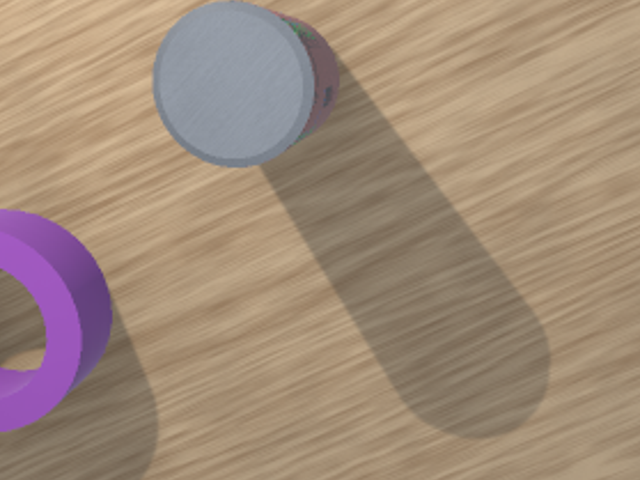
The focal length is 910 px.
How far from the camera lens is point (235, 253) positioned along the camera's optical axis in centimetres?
51.1

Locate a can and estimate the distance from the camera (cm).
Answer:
[242, 83], 37.1 cm

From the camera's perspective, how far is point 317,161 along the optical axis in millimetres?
497

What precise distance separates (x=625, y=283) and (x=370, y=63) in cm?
18.2

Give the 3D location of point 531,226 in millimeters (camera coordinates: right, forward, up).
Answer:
(115, 490, 7)

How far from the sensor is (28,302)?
1.740 feet

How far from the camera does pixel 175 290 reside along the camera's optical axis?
519mm

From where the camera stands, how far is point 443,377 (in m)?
0.512

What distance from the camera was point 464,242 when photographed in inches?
19.53

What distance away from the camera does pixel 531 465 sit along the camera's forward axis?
516mm

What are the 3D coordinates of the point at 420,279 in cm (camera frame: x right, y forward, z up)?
(5.6, 50.3, -2.2)

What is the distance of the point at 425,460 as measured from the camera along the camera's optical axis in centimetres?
52.3
